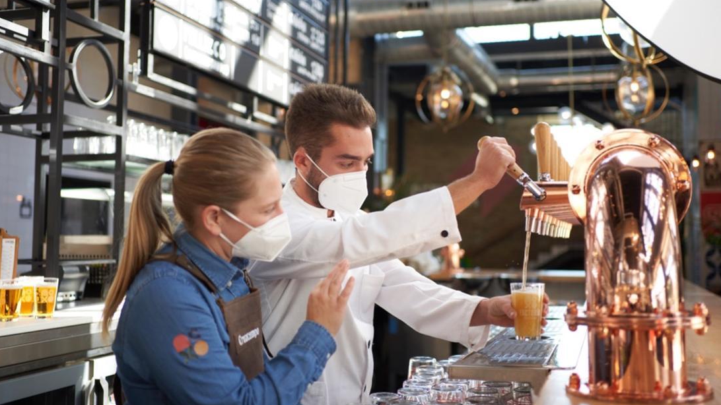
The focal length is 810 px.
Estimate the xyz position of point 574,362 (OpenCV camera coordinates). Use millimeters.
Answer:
(444, 333, 1675)

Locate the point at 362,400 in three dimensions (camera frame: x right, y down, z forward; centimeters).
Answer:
(1, 49, 200)

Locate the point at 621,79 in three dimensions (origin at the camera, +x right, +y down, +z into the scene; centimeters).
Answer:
(235, -111, 722)

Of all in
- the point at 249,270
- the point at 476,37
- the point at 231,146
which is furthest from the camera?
the point at 476,37

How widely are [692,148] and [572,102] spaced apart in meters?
1.96

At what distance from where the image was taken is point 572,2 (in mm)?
7762

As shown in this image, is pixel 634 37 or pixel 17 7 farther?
pixel 634 37

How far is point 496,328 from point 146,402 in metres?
1.88

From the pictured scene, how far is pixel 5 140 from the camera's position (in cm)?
681

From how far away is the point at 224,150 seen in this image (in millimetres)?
1549

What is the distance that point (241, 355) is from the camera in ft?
5.07

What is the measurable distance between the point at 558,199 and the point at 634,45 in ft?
13.9

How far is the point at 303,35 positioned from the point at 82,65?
10.4 ft

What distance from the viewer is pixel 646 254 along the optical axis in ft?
3.88

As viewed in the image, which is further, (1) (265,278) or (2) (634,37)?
(2) (634,37)

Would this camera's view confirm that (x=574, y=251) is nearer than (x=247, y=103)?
No

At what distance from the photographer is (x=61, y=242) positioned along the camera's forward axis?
455 centimetres

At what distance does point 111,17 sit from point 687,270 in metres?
8.45

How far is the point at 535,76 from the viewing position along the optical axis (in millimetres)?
12930

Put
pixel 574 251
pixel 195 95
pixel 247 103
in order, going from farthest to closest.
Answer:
1. pixel 574 251
2. pixel 247 103
3. pixel 195 95

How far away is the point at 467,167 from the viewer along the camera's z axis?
56.4ft

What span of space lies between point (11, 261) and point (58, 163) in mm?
489

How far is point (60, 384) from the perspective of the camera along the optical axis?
2.64 m
